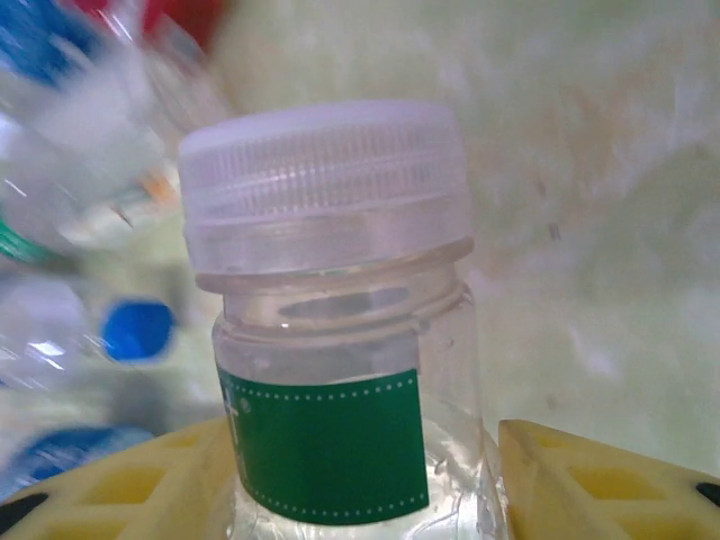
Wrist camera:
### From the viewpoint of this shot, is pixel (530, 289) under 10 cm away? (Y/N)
N

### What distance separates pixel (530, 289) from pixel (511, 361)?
3.2 cm

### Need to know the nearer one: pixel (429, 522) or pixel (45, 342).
pixel (429, 522)

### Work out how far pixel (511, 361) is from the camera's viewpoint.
18.8 cm

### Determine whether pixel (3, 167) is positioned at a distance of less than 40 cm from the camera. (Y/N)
Y

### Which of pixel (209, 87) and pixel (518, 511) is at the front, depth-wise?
pixel (518, 511)

